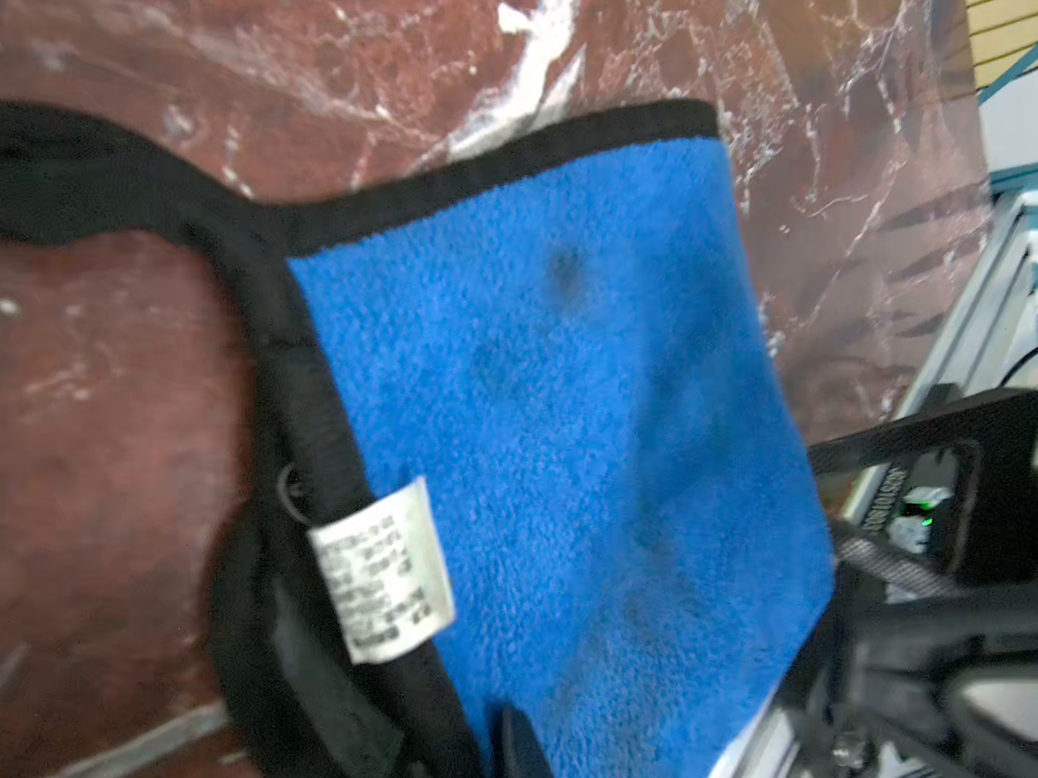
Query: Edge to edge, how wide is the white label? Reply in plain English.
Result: 0.7 inches
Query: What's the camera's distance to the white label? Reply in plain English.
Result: I'd say 3.1 inches.
